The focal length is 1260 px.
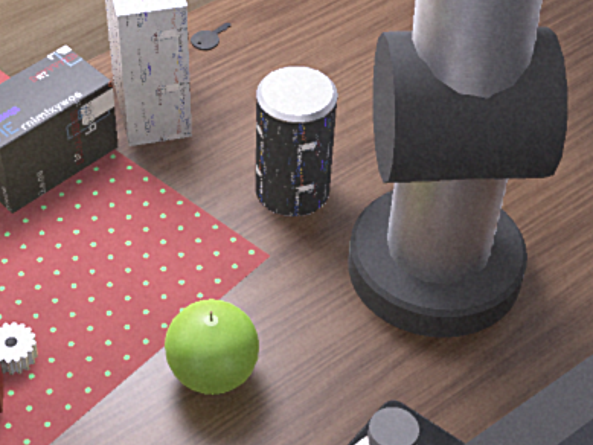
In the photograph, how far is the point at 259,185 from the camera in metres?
1.10

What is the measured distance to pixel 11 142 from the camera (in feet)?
3.42

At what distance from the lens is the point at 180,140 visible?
116.5cm

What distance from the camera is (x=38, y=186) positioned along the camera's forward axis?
1102mm

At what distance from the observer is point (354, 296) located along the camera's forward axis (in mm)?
1051

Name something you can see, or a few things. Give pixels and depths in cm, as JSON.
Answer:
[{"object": "box", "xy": [148, 41], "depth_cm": 107.2}, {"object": "key", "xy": [208, 38], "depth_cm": 125.8}]

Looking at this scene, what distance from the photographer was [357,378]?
1.00m

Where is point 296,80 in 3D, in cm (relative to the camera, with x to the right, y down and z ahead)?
(0.0, -11.7, 104.4)

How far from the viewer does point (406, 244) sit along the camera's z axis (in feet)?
3.29

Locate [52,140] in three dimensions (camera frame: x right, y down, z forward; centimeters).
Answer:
(-21.1, -7.1, 108.1)

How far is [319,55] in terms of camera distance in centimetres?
125.0
